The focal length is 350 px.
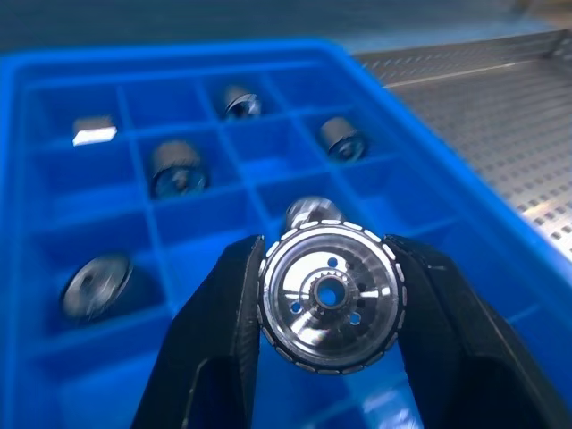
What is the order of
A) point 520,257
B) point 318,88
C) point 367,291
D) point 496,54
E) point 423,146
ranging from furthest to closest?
point 496,54 > point 318,88 > point 423,146 > point 520,257 > point 367,291

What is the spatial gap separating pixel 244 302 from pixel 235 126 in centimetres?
16.1

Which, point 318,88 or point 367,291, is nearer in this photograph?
point 367,291

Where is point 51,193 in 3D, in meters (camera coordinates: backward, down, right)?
(-0.184, -0.012, -0.125)

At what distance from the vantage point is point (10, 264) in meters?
0.119

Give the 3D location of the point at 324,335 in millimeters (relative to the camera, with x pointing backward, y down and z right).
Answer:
(-86, 29, 9)

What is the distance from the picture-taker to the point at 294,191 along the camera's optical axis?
194 millimetres

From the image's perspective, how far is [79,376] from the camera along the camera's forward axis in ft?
0.448

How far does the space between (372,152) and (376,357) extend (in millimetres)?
176

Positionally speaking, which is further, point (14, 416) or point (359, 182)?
point (359, 182)

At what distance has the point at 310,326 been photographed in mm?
87

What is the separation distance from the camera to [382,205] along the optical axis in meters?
0.231

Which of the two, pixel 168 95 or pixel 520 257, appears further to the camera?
pixel 168 95

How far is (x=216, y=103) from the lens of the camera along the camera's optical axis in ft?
0.780

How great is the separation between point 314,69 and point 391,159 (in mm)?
98

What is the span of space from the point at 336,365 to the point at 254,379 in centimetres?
2.0

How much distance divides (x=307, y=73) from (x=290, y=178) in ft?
0.368

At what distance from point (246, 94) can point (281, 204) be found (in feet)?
0.299

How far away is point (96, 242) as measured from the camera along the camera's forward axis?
158 mm

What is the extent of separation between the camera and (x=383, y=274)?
3.44 inches

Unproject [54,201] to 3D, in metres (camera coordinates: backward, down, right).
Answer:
(-0.186, -0.008, -0.125)

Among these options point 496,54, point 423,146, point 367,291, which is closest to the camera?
point 367,291

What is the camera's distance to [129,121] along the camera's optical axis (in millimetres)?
202
